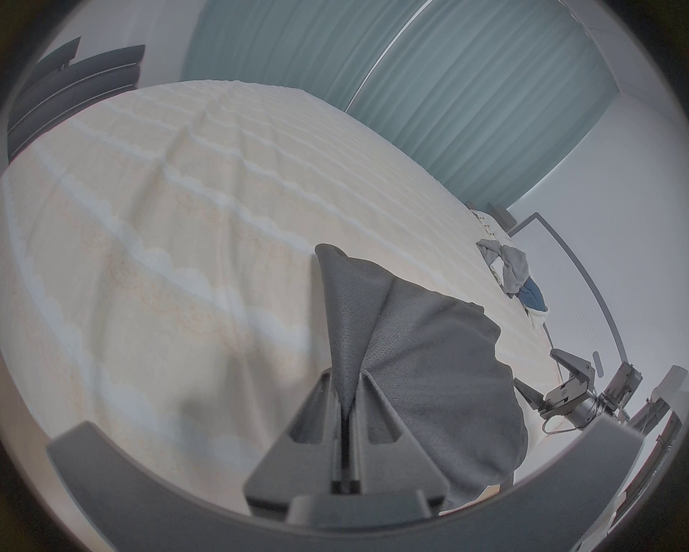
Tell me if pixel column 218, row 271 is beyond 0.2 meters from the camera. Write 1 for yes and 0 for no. 0
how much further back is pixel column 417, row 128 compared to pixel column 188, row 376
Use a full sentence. The depth of pixel column 417, row 128 minus the depth of pixel column 188, row 376 comes out to 1.022 meters.
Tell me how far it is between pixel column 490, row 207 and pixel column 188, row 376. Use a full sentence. The straight-line distance between pixel column 490, row 207 and pixel column 188, row 376 is 2.211 meters.
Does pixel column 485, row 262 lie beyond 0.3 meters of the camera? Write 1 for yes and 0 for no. 1
